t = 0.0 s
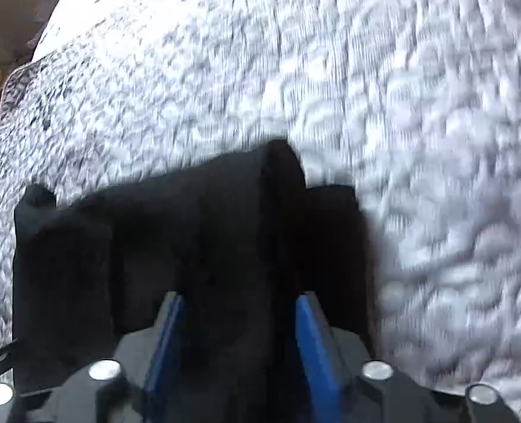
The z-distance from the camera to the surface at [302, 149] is 23 cm.
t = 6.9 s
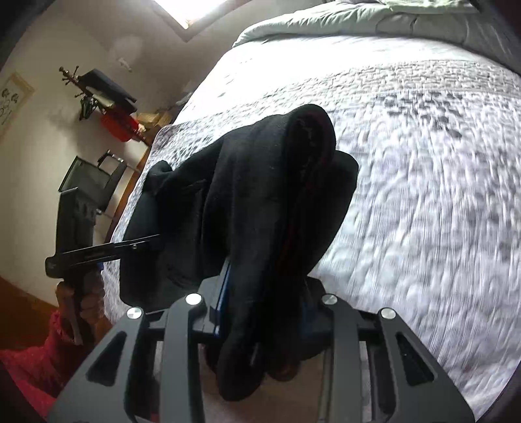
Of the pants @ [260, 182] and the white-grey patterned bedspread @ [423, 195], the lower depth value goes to the pants.
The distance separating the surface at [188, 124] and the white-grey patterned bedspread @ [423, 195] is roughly 77 cm.
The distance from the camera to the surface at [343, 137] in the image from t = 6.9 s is 27 cm.
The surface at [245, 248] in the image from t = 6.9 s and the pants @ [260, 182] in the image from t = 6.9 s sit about 3 cm from each other.
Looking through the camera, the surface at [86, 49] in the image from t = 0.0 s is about 56 cm away.
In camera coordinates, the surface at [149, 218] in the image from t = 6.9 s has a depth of 24 cm.
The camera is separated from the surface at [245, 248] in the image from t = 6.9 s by 8 cm.
